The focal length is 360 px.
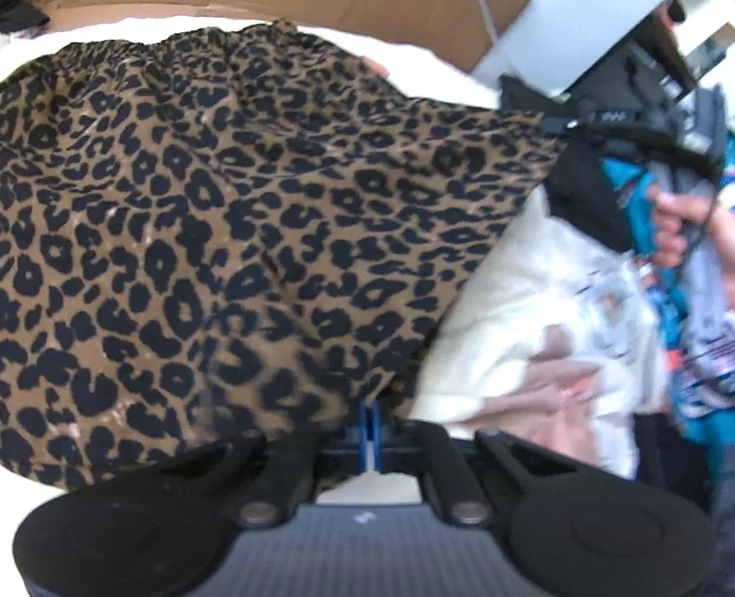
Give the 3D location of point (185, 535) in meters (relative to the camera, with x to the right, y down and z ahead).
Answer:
(-0.031, 0.039, 0.045)

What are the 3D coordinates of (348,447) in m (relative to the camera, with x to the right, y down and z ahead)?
(-0.005, 0.041, 0.094)

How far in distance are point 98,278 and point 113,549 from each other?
179 millimetres

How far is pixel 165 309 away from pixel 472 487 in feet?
0.582

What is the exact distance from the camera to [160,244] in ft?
0.599

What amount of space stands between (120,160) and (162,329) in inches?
5.18

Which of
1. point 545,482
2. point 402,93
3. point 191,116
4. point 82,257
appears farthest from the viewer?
point 402,93

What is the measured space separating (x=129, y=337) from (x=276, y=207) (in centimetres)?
12.0

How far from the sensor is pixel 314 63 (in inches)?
11.95

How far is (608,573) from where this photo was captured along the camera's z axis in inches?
1.27

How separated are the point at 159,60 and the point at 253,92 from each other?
0.341 ft

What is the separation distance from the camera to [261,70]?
10.60 inches

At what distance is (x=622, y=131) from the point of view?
23.5 centimetres

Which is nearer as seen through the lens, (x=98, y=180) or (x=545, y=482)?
(x=545, y=482)

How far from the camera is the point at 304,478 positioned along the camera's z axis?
70 millimetres

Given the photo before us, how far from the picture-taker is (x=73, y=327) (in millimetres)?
148

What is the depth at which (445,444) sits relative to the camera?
8.5 cm

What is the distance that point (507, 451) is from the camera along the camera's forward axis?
0.079 metres

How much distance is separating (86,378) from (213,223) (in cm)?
11.7

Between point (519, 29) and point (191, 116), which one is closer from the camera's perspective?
point (191, 116)

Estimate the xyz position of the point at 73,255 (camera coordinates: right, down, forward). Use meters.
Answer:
(-0.178, -0.029, 0.163)

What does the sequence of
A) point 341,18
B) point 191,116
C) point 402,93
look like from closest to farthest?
point 191,116
point 402,93
point 341,18
